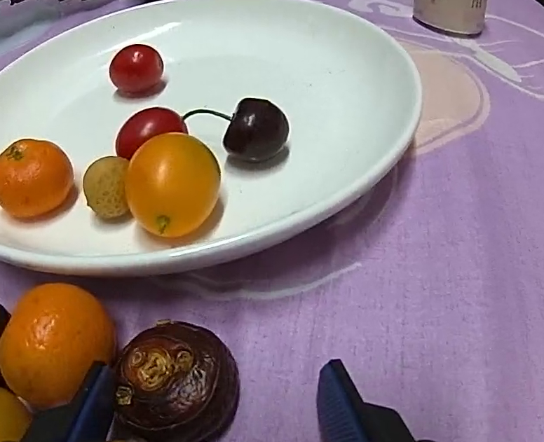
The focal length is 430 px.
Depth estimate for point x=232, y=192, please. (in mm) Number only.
183

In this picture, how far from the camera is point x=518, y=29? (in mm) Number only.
327

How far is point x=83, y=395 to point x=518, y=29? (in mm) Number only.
428

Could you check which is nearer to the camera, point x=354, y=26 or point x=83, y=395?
point x=83, y=395

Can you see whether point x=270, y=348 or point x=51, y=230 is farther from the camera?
point x=51, y=230

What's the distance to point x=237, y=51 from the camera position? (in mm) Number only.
278

